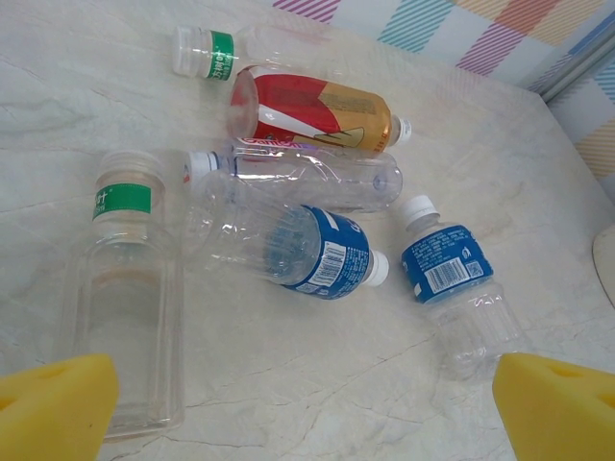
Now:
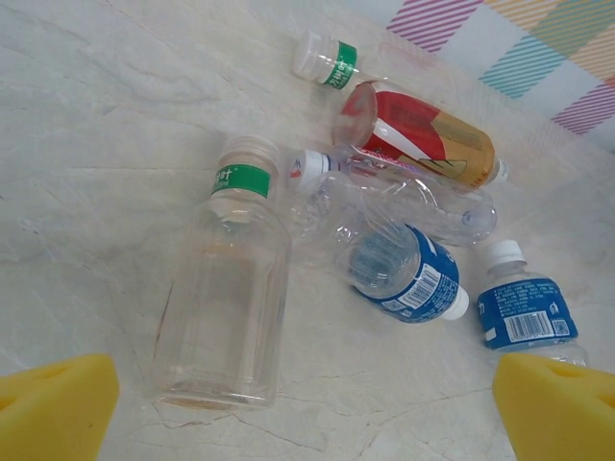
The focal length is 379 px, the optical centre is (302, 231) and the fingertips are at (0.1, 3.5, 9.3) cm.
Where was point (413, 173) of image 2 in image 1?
[310, 151]
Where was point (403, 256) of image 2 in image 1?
[300, 240]
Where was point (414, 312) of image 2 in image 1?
[330, 289]
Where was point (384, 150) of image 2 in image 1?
[276, 134]
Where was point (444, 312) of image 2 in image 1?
[364, 281]
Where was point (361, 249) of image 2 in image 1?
[254, 243]
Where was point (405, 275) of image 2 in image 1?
[308, 257]
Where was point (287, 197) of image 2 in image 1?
[185, 203]
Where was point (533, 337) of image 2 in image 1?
[452, 284]
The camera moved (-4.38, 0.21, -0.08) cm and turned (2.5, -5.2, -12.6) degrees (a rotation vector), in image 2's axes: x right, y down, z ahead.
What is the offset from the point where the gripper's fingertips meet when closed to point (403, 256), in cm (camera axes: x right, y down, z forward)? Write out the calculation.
In image 1: (300, 240)
Lens distortion: small
With the camera's turn undone = (300, 240) rotated by (-2.5, 5.2, 12.6) degrees = (330, 260)
Shift in x = 330 - 403 = -73 px
Pixels from centre = 330 - 302 = 28 px
Depth = (focal length · move right - pixels from centre · move ahead) / shift = (379 · (-4.38) - 28 · (-0.08)) / (-73) = (-1660.02 - (-2.24)) / (-73) = -1657.78 / (-73) = 22.7 cm
Right of the camera = (x - centre x) · depth / focal length = (403 - 302) · 22.7 / 379 = 6.0 cm
Down from the camera = (y - centre y) · depth / focal length = (256 - 231) · 22.7 / 379 = 1.5 cm
Offset = (right, down, depth) - fingertips = (6.0, 1.5, 22.7) - (0.1, 3.5, 9.3) = (5.9, -2.0, 13.4) cm
Would the fingertips close on that exact spot? no
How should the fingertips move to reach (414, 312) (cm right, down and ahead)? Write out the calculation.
In image 1: (330, 289)
Lens distortion: small
With the camera's turn undone = (330, 289) rotated by (-2.5, 5.2, 12.6) degrees = (350, 315)
Shift in x = 350 - 414 = -64 px
Pixels from centre = 350 - 302 = 48 px
Depth = (focal length · move right - pixels from centre · move ahead) / shift = (379 · (-4.38) - 48 · (-0.08)) / (-64) = (-1660.02 - (-3.84)) / (-64) = -1656.18 / (-64) = 25.9 cm
Right of the camera = (x - centre x) · depth / focal length = (414 - 302) · 25.9 / 379 = 7.7 cm
Down from the camera = (y - centre y) · depth / focal length = (312 - 231) · 25.9 / 379 = 5.5 cm
Offset = (right, down, depth) - fingertips = (7.7, 5.5, 25.9) - (0.1, 3.5, 9.3) = (7.6, 2.0, 16.6) cm
Would the fingertips close on that exact spot? no
